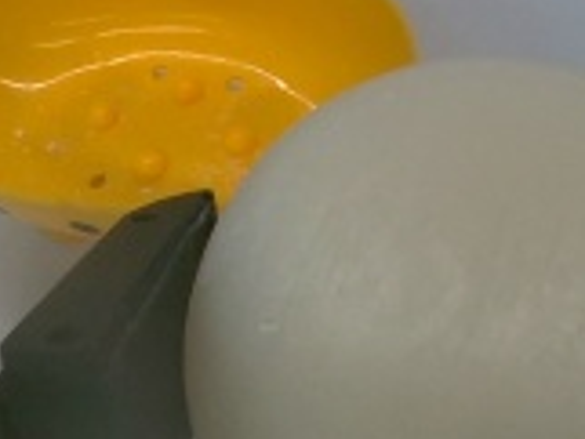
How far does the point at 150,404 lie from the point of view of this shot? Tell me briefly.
0.078 m, roughly.
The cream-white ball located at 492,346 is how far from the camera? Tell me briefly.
Close to 0.069 m.
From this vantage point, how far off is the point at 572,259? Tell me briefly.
Close to 0.070 m.
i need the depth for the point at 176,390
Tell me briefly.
Approximately 0.084 m.
